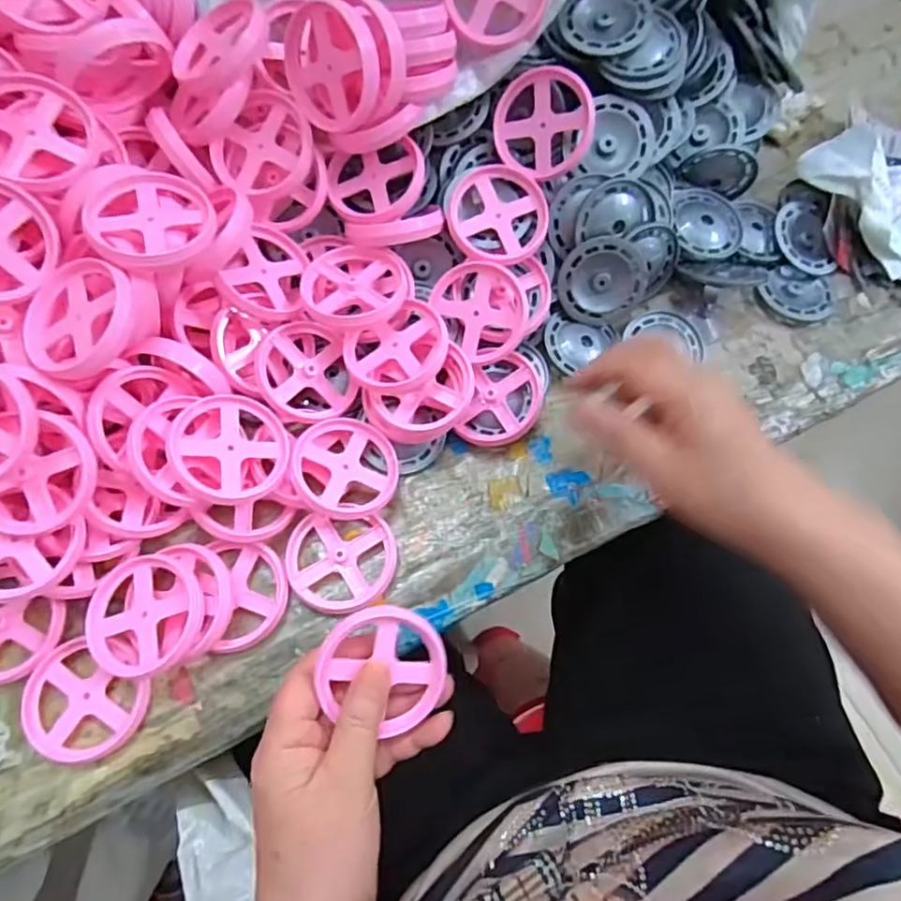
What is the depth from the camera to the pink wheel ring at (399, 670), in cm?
30.1
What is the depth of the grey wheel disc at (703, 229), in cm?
43.2
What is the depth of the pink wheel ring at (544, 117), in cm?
38.7
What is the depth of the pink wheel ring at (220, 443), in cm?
34.3
